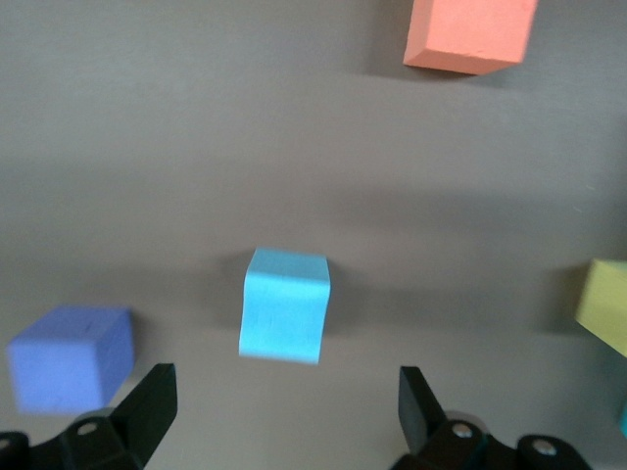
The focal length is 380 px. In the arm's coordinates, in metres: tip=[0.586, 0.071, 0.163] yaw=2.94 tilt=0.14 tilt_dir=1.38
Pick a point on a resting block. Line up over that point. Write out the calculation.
Resting block: at (286, 284)
Going straight down, the gripper lands at: (298, 284)
Error right in the image ≈ -0.008 m
Error up in the image ≈ 0.001 m
Image right, in the arm's axes = (cos(yaw), sin(yaw)) = (cos(2.94), sin(2.94)) = (-0.980, 0.200)
Image up, in the arm's axes = (-sin(yaw), cos(yaw)) = (-0.200, -0.980)
Move = error right × image right + error up × image up = -0.008 × (-0.980, 0.200) + 0.001 × (-0.200, -0.980) = (0.008, -0.003) m
Goal = tip + move = (0.586, 0.071) + (0.008, -0.003) = (0.594, 0.068) m
Length of the move = √(0.008² + (-0.003)²) = 0.009 m
Lined up to begin with (within 0.02 m)? 0.009 < 0.02, so yes
